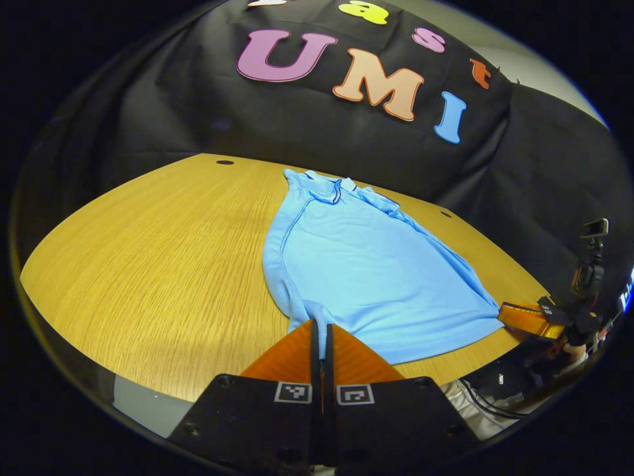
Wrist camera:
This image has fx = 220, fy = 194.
depth of the light blue polo shirt near 364,264
a: 255 mm
b: 130 mm

a

Estimate the distance from the camera to the spot at 368,178.
a: 533 mm
b: 369 mm
c: 255 mm
d: 771 mm

d

Which one's further back, the wooden table near 153,251 or the spot at 179,151?
a: the spot at 179,151
b: the wooden table near 153,251

a

Now determine: the spot at 461,270 or the spot at 395,110, which is farther from the camera?
a: the spot at 461,270
b: the spot at 395,110

b

From the camera's point of view, is the spot at 346,141 or the spot at 433,280 farther away?
a: the spot at 346,141
b: the spot at 433,280

a

How far is the spot at 337,296 from me, looking through this camera?
a: 92 mm
b: 43 mm
c: 195 mm

c

What's the 3D distance the wooden table near 153,251 to the spot at 179,151?
a: 316 mm
b: 646 mm

b

